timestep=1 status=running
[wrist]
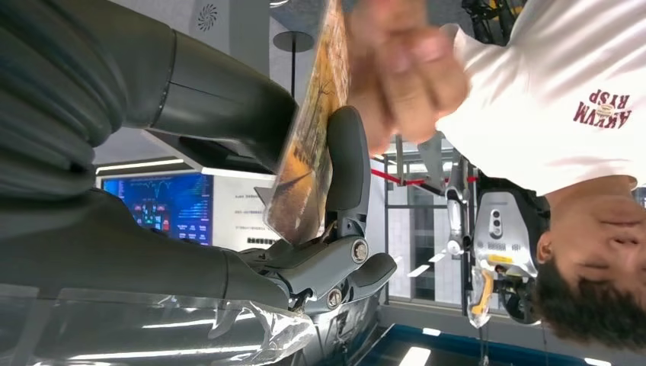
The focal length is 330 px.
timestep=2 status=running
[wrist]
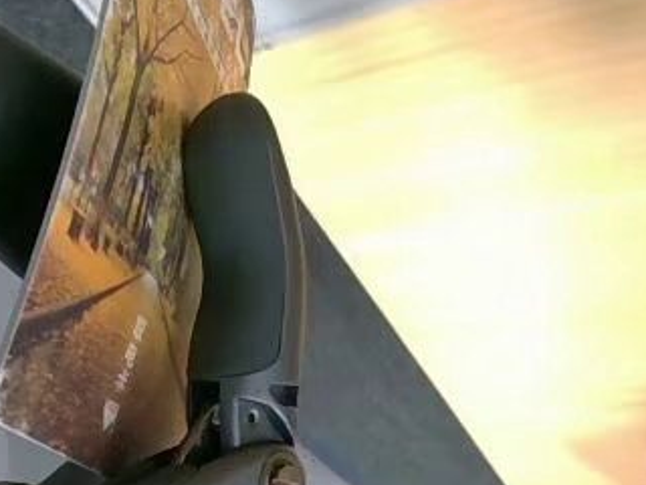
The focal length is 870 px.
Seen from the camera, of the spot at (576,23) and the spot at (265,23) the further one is the spot at (576,23).
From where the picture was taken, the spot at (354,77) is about 23 centimetres away.
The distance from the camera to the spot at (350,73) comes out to 23 centimetres.
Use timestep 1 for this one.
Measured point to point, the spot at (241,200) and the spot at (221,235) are 66 centimetres apart.
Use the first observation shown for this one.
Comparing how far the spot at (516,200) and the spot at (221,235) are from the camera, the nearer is the spot at (516,200).
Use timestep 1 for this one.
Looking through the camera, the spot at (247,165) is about 98 centimetres away.
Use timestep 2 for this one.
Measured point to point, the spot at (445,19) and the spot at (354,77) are 3 centimetres apart.
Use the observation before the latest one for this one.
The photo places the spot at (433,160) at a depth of 328 centimetres.
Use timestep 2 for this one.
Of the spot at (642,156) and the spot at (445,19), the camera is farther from the spot at (642,156).
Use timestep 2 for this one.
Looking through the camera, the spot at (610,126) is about 24 centimetres away.
